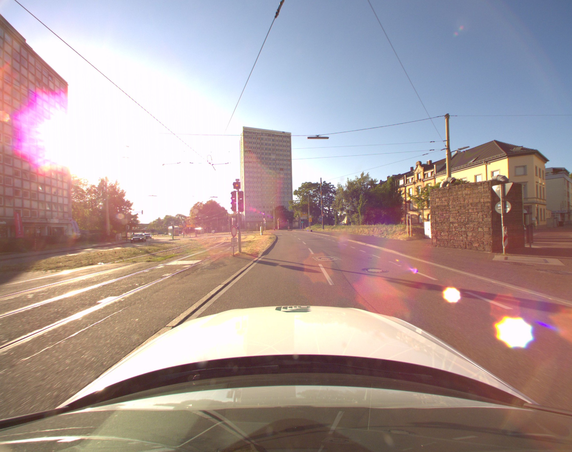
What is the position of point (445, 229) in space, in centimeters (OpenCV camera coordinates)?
(900, 25, 1236)

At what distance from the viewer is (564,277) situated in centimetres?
562

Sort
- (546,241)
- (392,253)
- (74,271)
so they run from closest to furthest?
(74,271)
(392,253)
(546,241)

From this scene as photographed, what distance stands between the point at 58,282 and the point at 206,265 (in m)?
4.25

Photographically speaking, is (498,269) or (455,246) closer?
(498,269)

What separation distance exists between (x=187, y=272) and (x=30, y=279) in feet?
17.4

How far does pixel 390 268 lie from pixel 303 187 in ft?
243

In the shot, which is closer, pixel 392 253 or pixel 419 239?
pixel 392 253

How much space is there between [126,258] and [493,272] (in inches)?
631

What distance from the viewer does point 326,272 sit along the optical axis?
702cm

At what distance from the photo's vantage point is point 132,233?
7442 cm

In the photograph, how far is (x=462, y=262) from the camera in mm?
8063

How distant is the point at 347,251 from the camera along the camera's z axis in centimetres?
1226

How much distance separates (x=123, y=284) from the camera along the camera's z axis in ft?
19.4

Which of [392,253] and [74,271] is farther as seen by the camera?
[392,253]

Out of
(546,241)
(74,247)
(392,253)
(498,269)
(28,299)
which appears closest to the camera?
(28,299)

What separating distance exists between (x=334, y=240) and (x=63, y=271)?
18005 mm

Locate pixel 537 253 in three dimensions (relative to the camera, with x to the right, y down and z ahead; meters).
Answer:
(11.34, 1.31, 9.80)

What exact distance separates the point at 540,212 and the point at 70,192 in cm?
8412

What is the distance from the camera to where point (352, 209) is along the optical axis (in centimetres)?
4664

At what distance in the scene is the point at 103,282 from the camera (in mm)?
6255

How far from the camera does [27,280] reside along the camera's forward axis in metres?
6.91

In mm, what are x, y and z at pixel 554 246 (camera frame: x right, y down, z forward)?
(15035, 1231, 12190)
